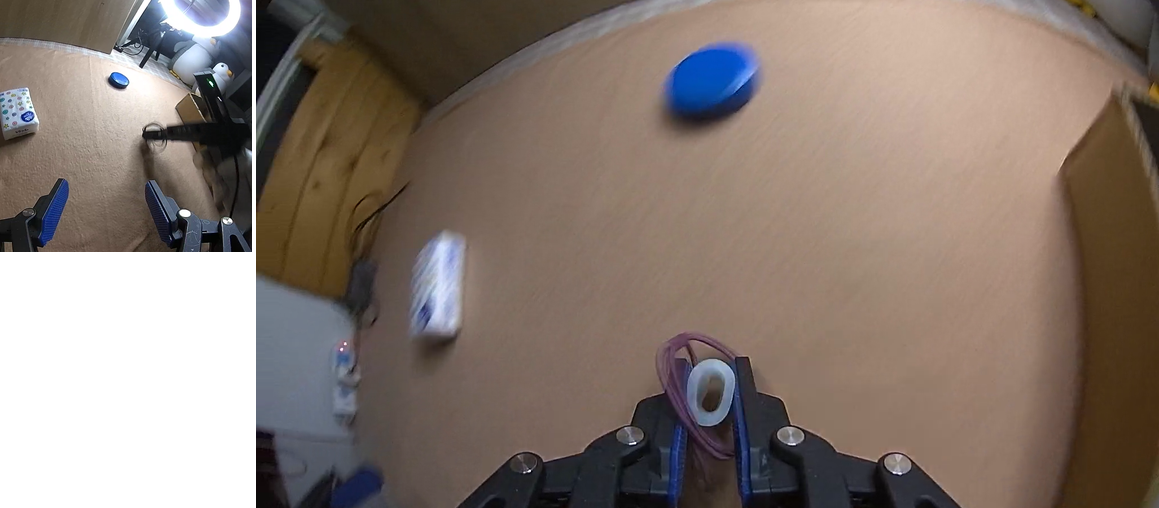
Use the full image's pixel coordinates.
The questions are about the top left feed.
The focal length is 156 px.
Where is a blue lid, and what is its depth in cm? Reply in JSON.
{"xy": [119, 80], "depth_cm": 35.0}
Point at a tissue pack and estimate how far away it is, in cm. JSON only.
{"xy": [17, 113], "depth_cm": 18.6}
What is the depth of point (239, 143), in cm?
14.5
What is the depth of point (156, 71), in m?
0.52
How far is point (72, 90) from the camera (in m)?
0.29
